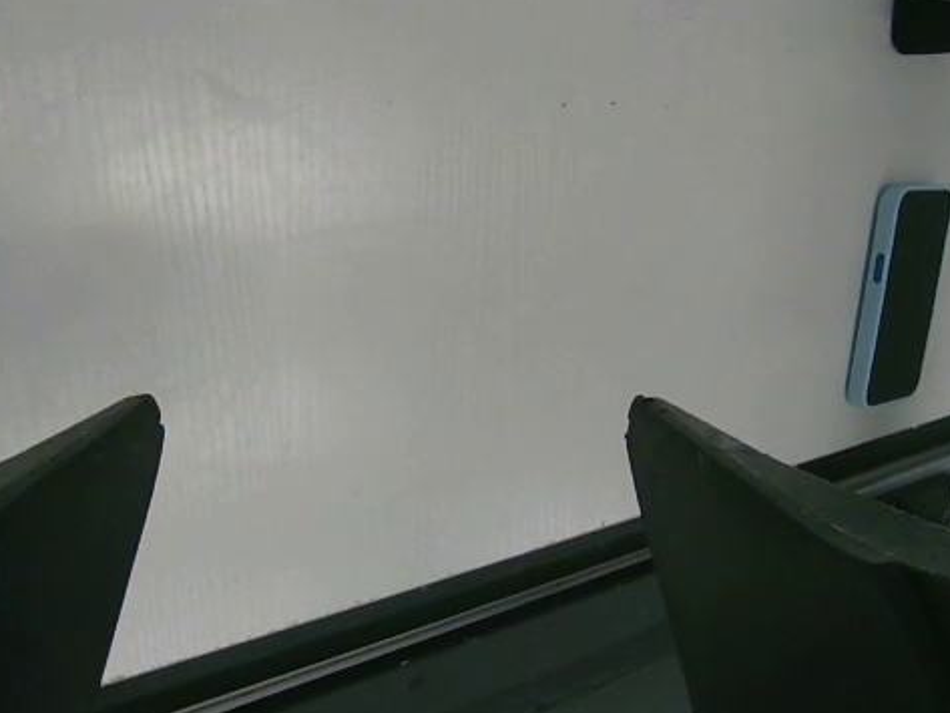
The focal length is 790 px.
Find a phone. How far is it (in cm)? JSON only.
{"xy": [910, 217], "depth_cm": 50.0}
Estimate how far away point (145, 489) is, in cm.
14.1
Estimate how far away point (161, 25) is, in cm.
26.4
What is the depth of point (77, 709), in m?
0.11
